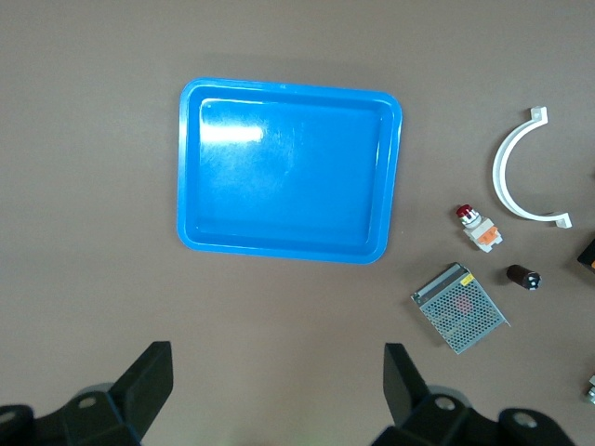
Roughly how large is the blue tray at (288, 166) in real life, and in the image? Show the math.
Physical size ≈ 33.4 cm
Edges: (178, 162), (394, 179)
Size in the image = √((394 - 178)² + (179 - 162)²) = 217 px
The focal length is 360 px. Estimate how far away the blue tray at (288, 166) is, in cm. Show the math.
Distance from the camera = focal length × physical size / size in the image = 360 × 33.4 / 217 = 55.4 cm
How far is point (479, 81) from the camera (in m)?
0.554
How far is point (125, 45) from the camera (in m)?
0.546
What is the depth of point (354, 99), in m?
0.538
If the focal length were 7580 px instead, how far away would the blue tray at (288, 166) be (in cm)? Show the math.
Distance from the camera = focal length × physical size / size in the image = 7580 × 33.4 / 217 = 1166.7 cm
